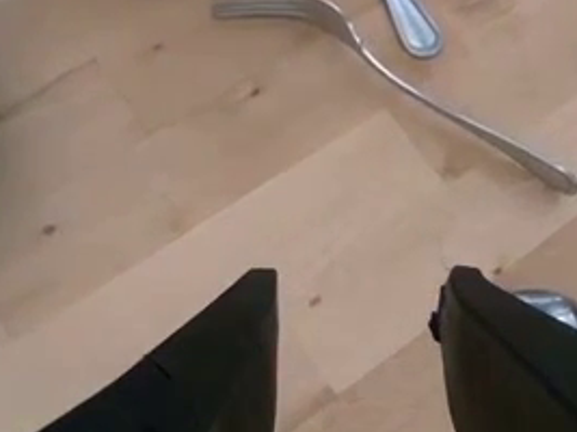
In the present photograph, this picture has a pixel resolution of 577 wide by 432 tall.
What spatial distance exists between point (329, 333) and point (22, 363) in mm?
127

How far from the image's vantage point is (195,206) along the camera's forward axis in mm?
312

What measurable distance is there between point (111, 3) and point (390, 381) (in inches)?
8.59

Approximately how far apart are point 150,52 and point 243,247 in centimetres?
10.4

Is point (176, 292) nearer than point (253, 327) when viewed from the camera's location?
No

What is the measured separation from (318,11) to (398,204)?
102mm

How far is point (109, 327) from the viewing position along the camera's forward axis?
29.4cm

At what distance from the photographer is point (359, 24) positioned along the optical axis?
13.61 inches

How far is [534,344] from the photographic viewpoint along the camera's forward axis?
0.259 ft

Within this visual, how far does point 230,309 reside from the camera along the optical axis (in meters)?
0.090

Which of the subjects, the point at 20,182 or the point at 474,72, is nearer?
the point at 20,182

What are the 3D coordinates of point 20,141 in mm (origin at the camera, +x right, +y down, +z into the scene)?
(-119, -33, 311)

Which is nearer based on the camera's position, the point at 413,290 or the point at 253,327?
the point at 253,327

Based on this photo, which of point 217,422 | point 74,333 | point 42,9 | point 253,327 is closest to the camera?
point 217,422

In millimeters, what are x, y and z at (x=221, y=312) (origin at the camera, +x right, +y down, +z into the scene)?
(-8, 12, 89)

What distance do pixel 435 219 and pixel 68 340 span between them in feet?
0.555

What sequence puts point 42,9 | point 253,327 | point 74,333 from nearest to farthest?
point 253,327, point 74,333, point 42,9

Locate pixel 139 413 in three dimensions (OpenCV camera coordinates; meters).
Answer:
(-0.013, 0.018, 0.064)

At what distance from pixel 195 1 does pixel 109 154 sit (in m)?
0.089

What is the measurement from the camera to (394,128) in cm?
33.2

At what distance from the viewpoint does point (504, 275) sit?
0.319 meters

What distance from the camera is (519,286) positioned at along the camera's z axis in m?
0.318

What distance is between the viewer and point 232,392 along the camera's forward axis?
6.8cm
